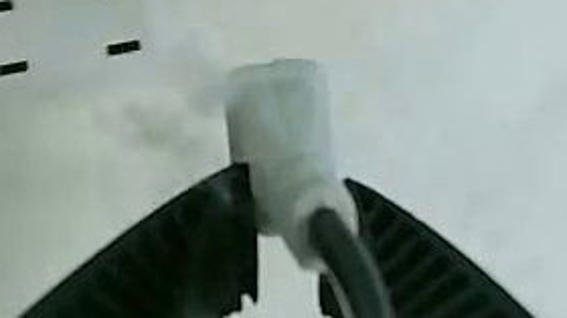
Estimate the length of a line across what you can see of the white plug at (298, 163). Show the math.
True size ≈ 1.3 cm
Endpoints: (249, 175), (334, 156)
Size in the image = √((334 - 249)² + (175 - 156)²) = 87 px
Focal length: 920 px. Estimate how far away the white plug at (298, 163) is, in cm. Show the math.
Distance = focal length × true size / size in the image = 920 × 1.3 / 87 = 13.7 cm
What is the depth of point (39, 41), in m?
0.20
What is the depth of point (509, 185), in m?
0.20
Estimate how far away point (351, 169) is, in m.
0.20
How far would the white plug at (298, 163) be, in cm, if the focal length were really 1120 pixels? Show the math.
Distance = focal length × true size / size in the image = 1120 × 1.3 / 87 = 16.7 cm
